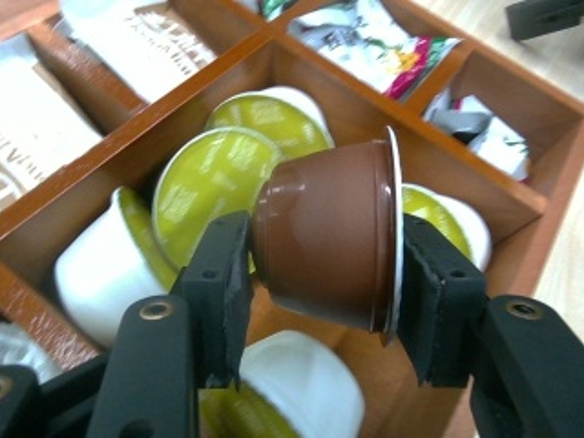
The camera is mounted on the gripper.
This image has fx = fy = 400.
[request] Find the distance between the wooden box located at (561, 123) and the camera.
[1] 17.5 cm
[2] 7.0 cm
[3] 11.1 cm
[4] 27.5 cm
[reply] 1
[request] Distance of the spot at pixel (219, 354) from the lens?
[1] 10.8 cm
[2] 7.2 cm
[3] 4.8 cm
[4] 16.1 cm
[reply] 2
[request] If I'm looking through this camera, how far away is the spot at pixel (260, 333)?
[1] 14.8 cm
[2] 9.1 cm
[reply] 1
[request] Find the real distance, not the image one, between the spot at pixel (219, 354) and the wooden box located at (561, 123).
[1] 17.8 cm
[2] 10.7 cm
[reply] 1
